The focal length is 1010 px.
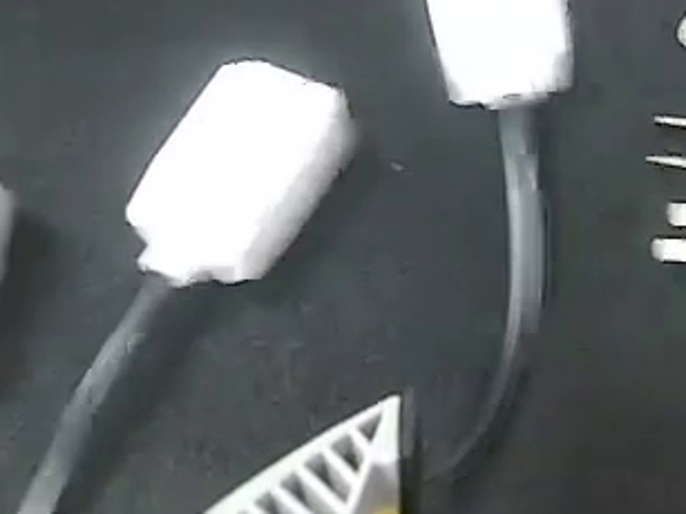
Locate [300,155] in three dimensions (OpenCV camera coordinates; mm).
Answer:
(-11, -27, 274)

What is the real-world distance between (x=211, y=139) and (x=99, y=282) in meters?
0.049

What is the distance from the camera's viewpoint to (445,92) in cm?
29.7

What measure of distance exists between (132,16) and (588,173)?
16.1cm

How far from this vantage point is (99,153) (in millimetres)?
313

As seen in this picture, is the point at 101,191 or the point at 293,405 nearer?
the point at 293,405

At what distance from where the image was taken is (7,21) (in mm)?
352

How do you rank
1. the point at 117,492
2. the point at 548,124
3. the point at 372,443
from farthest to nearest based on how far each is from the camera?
the point at 548,124 → the point at 117,492 → the point at 372,443

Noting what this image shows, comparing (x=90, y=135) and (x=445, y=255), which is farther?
(x=90, y=135)

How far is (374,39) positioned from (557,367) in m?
0.125

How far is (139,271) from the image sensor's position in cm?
28.5

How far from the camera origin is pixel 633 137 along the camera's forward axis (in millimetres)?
273

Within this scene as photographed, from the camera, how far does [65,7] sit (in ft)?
1.146

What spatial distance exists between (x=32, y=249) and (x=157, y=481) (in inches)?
3.32

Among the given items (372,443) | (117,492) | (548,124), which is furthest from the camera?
(548,124)

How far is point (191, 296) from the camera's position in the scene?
0.276 meters

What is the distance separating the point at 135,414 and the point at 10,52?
0.145m

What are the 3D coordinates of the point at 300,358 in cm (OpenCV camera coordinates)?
(-1.1, 2.6, 25.9)

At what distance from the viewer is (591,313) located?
0.813 ft

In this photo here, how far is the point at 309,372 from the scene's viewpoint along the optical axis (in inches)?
10.09

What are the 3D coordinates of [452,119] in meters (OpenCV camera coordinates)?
(0.032, -0.040, 0.291)

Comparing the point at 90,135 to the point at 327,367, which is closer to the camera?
the point at 327,367

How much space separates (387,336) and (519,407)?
0.039m
